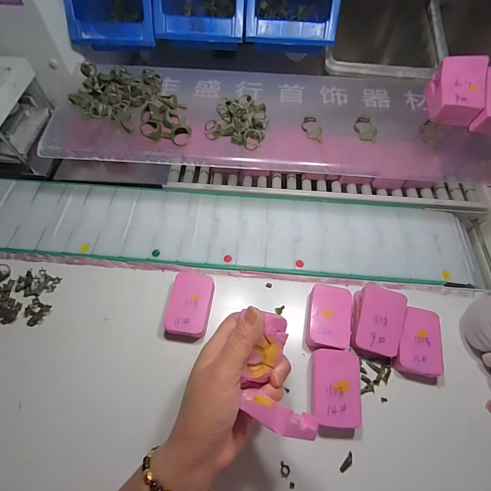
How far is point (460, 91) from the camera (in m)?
0.354
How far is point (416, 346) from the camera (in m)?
0.324
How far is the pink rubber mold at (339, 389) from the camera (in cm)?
31.2
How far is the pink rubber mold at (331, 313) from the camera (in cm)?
35.0
